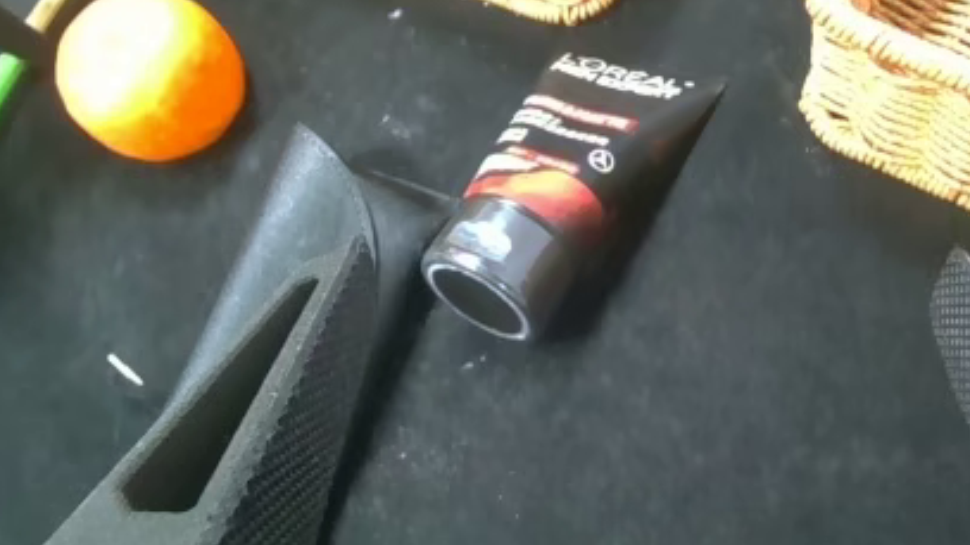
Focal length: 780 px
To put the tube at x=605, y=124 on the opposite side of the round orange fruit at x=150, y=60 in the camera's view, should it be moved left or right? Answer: left
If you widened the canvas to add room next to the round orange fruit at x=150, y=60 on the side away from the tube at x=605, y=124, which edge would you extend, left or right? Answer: left
